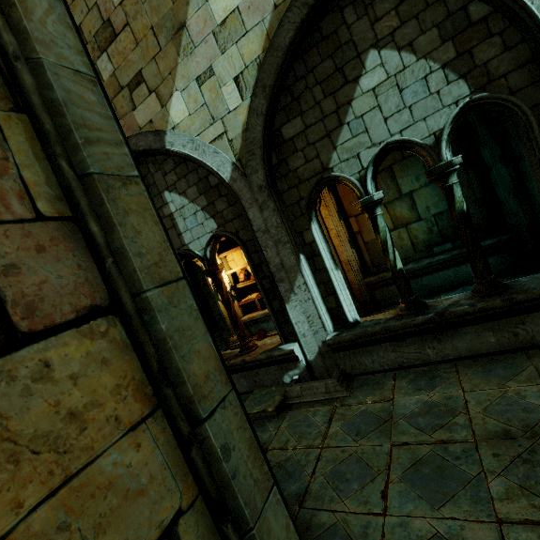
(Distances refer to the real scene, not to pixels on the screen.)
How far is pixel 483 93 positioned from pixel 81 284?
4.60 metres

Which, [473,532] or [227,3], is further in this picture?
[227,3]

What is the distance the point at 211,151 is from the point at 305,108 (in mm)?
1711

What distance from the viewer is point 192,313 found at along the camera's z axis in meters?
2.28

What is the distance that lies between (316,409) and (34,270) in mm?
4006

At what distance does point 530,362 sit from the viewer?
145 inches

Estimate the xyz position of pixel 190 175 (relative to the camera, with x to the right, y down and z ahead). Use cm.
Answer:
(-151, -177, 564)

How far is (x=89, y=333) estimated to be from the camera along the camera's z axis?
5.66 ft

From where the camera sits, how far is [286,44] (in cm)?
435

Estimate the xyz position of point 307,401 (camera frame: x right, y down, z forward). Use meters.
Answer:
(0.59, 2.09, 4.73)

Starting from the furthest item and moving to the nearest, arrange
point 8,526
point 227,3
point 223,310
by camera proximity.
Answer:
point 223,310 → point 227,3 → point 8,526

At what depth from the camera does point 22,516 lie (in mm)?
1234

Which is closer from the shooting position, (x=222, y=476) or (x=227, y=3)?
(x=222, y=476)

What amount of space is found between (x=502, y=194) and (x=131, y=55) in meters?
7.77

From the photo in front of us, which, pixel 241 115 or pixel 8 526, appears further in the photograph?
pixel 241 115

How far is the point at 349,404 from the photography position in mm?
4246

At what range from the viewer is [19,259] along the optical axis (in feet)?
5.08

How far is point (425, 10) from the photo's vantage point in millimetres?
3766

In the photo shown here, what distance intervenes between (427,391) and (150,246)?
378 cm

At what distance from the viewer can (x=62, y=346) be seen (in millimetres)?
1583

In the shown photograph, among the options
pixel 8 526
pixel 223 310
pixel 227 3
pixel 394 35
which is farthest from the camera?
pixel 223 310

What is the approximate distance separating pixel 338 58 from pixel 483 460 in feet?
16.2

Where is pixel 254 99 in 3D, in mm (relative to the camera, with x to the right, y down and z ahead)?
(-255, -2645, 4717)
